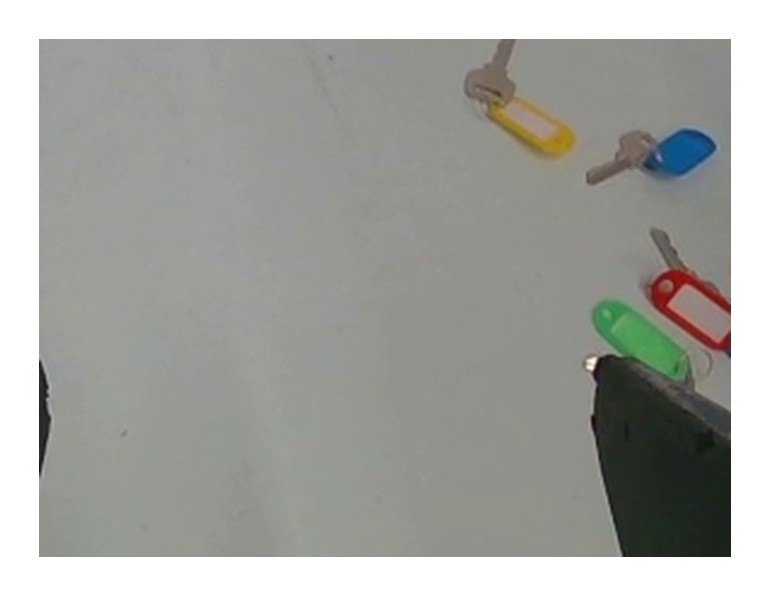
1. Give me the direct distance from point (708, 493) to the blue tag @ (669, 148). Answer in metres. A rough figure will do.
0.41m
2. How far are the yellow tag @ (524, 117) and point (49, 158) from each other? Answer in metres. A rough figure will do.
0.23m
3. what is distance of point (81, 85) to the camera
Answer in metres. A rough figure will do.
0.43m
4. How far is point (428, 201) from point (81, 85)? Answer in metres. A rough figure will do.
0.17m
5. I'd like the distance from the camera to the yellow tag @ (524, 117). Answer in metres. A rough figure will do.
0.48m
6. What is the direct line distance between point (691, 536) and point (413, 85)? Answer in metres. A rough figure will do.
0.39m
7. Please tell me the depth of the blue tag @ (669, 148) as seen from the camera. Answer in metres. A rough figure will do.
0.49m
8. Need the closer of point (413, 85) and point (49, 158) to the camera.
point (49, 158)
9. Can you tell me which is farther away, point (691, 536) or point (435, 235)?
point (435, 235)
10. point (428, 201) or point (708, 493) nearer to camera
point (708, 493)
